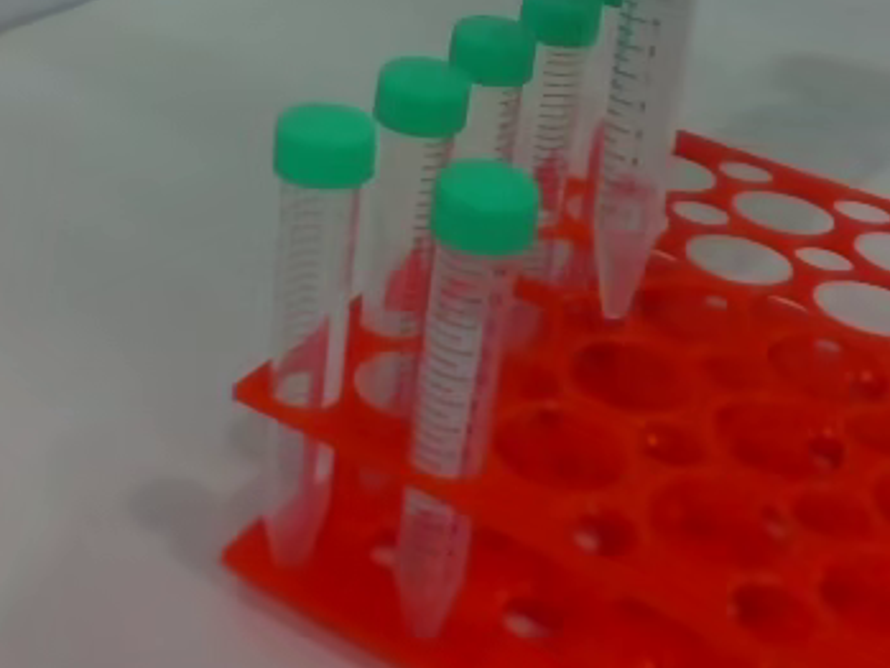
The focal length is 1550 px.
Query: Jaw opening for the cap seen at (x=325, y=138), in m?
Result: Roughly 0.020 m.
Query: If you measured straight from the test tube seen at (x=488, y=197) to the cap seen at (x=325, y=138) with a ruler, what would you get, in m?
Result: Around 0.037 m.
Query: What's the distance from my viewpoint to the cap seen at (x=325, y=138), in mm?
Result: That's 312 mm.
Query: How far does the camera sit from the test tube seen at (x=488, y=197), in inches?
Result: 11.7 in.
